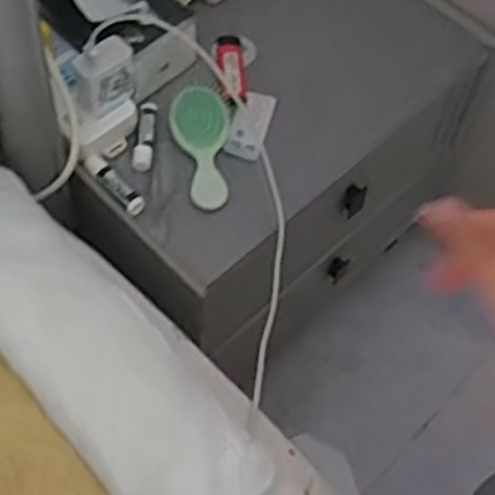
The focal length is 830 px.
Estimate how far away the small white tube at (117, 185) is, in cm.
73.8
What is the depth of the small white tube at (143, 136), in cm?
77.3
